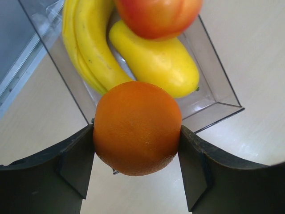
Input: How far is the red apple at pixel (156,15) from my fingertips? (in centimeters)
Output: 9.1 cm.
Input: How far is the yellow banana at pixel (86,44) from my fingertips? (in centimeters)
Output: 9.7 cm.
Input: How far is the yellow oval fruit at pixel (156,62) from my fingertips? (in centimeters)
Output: 7.7 cm.
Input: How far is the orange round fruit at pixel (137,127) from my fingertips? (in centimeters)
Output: 3.9 cm.
